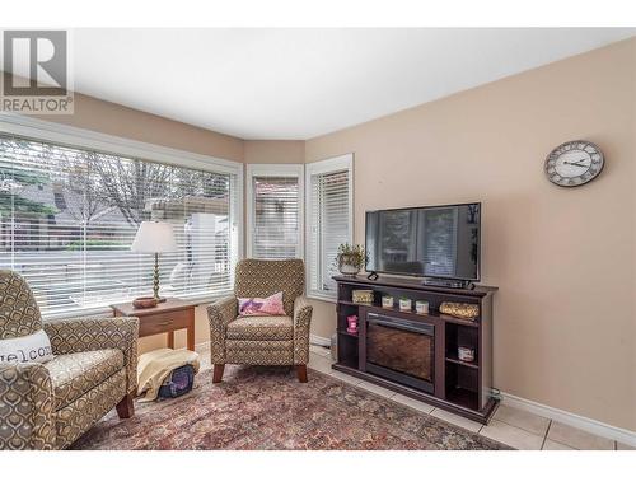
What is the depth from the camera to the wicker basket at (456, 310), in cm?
213.8
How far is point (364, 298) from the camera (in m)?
2.648
